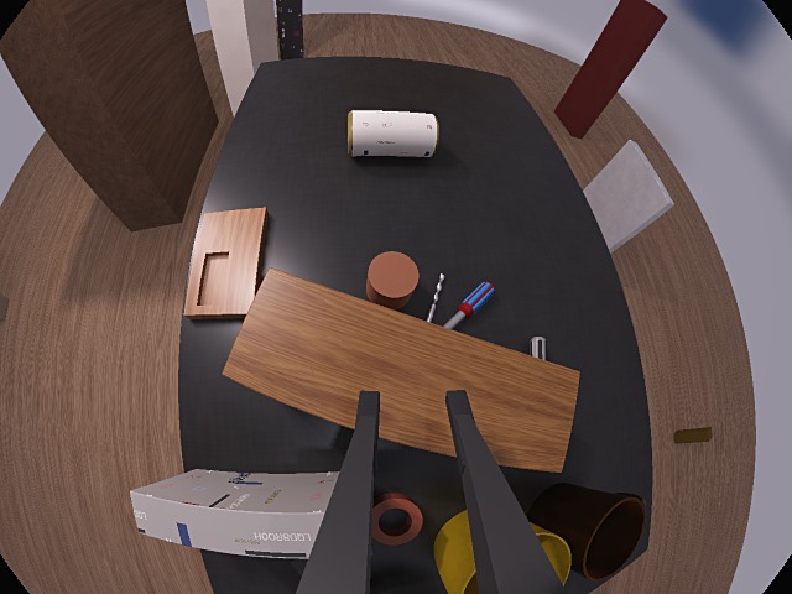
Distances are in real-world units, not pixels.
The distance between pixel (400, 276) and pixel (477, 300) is 9.2 cm.
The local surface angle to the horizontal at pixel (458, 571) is 89°.
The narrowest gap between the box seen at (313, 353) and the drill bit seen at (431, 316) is 3.0 cm.
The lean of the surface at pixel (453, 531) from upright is 6°.
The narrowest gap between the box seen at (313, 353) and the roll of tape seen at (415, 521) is 6.2 cm.
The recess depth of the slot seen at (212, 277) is 0.8 cm.
